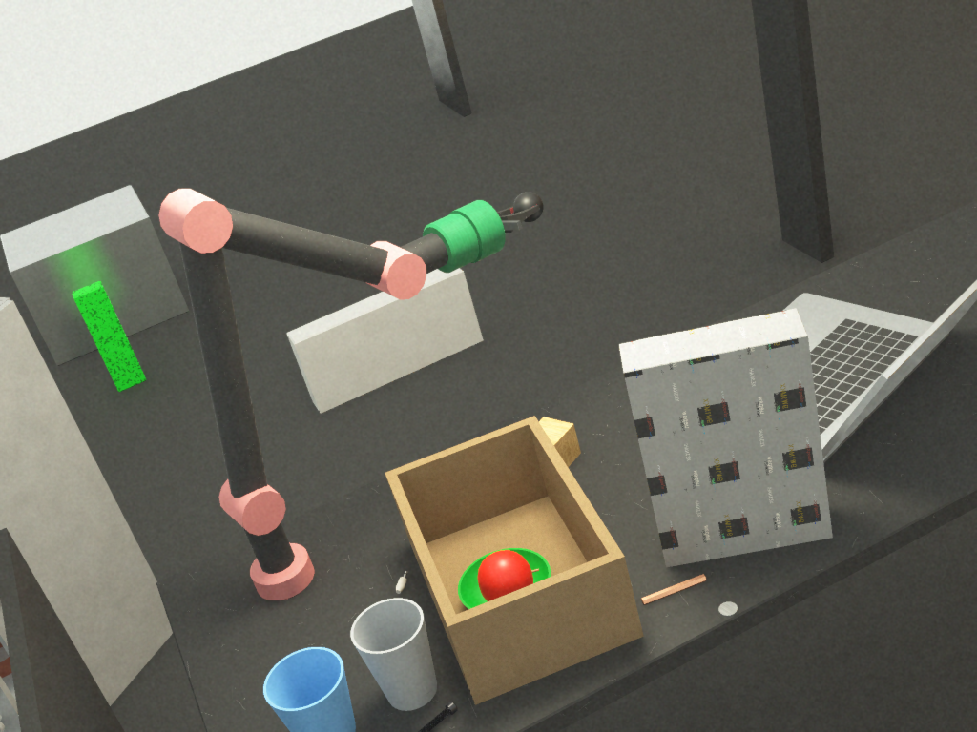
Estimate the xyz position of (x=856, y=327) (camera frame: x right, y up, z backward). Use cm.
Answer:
(51.3, 5.4, -177.8)

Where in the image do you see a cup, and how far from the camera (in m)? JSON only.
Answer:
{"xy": [402, 663], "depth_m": 1.350}

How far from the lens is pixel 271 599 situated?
1603 mm

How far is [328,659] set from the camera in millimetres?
1384

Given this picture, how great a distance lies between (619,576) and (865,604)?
3.298 ft

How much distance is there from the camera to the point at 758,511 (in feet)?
4.735

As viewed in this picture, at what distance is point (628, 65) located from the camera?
4.567 m

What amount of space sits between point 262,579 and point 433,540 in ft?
0.718

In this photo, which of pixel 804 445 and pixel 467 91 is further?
pixel 467 91

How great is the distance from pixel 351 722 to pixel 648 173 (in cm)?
267.6

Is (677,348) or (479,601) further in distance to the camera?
(479,601)

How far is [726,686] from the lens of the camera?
2.125 m

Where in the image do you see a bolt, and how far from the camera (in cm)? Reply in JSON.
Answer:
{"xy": [440, 717], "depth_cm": 137.0}

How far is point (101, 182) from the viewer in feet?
15.933

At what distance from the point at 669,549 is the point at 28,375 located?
49.73 inches

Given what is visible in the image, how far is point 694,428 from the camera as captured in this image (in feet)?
4.529

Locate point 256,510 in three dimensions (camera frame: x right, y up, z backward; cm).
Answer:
(-27.9, -17.4, -153.2)

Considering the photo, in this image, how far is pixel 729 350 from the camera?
1328 mm

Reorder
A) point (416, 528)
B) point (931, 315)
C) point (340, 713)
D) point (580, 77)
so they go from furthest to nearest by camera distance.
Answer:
point (580, 77), point (931, 315), point (416, 528), point (340, 713)
